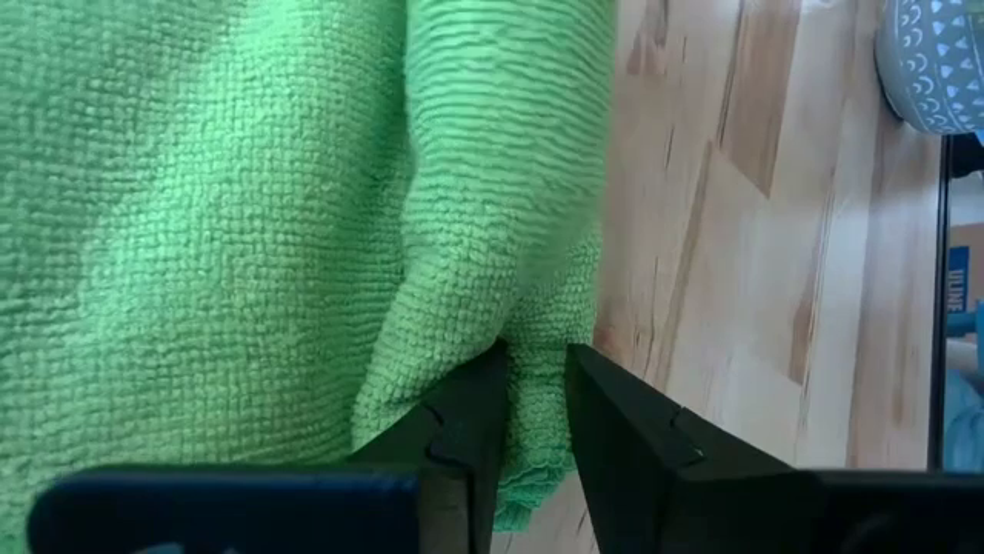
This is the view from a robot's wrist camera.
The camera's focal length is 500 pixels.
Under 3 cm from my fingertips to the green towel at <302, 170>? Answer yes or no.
no

